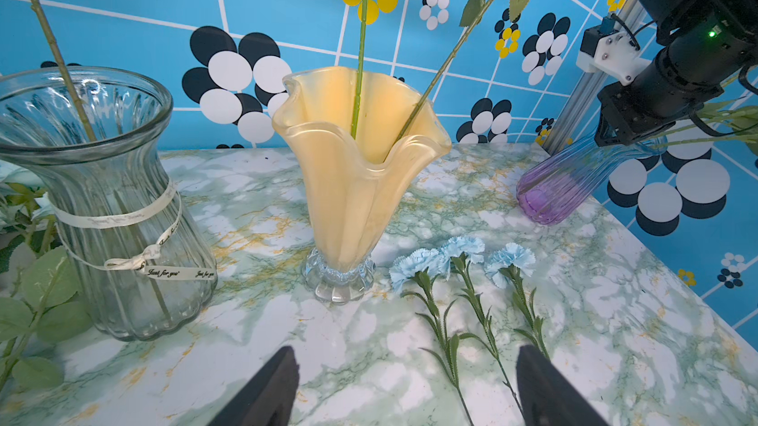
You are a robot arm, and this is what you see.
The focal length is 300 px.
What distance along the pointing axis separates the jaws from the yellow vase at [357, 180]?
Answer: 0.143 metres
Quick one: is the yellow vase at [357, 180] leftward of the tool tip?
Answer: yes
